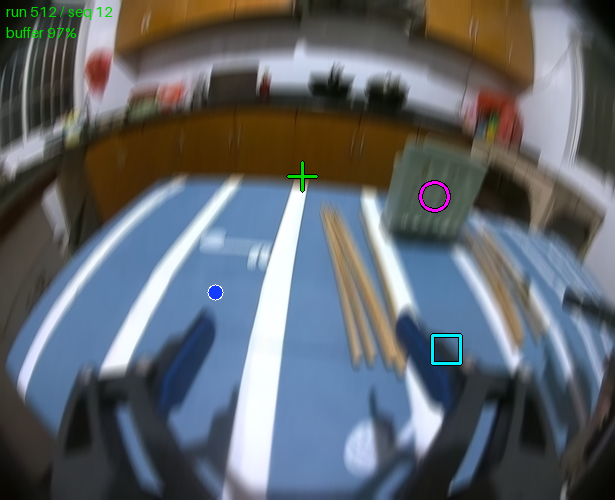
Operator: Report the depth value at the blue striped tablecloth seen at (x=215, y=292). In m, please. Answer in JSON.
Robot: {"result_m": 0.23}
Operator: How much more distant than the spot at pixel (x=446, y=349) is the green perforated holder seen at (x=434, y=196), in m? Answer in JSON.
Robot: {"result_m": 0.21}
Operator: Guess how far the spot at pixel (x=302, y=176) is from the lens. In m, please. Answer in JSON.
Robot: {"result_m": 1.49}
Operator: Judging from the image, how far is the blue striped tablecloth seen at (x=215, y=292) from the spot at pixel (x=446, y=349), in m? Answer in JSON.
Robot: {"result_m": 0.21}
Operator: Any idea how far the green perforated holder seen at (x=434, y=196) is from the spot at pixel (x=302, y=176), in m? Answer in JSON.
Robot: {"result_m": 1.29}
